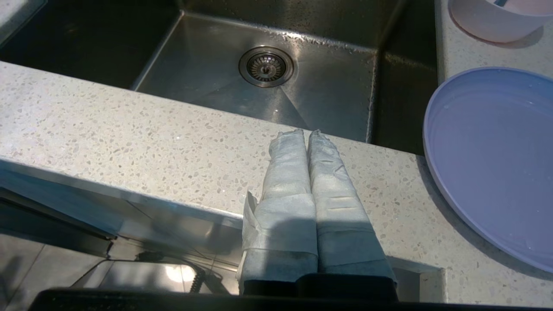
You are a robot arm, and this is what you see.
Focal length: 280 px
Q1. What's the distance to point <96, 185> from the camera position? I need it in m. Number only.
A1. 0.239

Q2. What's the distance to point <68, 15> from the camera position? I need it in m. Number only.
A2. 0.394

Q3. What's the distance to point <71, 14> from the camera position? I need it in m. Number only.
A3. 0.396

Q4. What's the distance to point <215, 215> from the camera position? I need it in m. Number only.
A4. 0.234

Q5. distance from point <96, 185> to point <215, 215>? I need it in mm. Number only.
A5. 108

